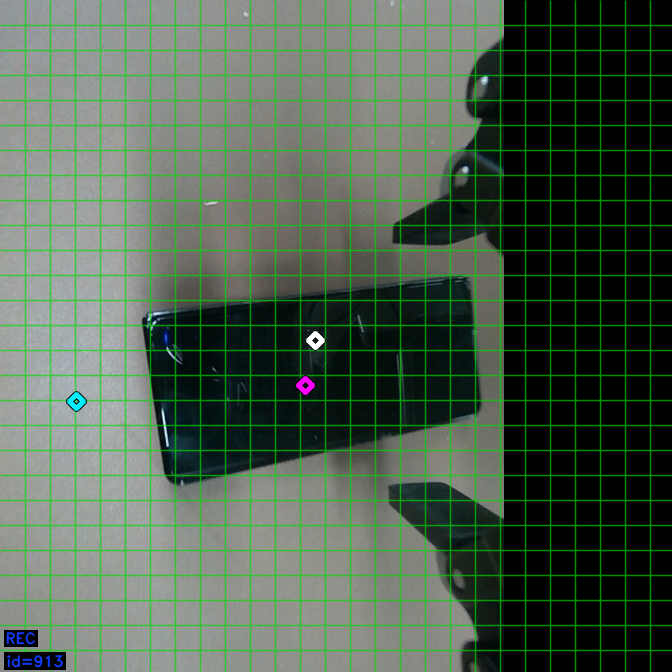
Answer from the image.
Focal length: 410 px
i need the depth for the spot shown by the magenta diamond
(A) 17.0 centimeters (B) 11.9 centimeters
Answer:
A
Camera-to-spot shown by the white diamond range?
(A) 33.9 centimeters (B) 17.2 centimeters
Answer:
B
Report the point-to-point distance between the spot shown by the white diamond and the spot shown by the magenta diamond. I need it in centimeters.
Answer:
1.9 centimeters
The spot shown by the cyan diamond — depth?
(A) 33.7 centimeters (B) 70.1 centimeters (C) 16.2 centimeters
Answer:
C
